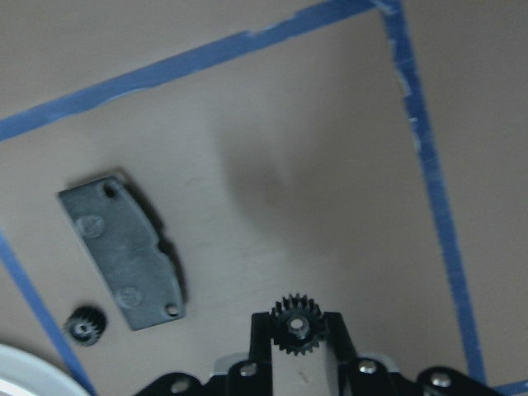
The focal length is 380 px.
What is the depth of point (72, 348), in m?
0.239
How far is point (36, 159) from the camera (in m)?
0.200
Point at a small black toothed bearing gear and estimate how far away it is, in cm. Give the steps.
Pixel: (298, 321)
Edges: (295, 296), (301, 353)
Size in the image = sqrt((301 - 295)**2 + (353 - 296)**2) = 57 px
Physical size ~ 2.1 cm
Distance from the camera = focal length * physical size / size in the image = 380 * 2.1 / 57 = 14.0 cm
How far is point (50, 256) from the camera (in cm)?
21.9
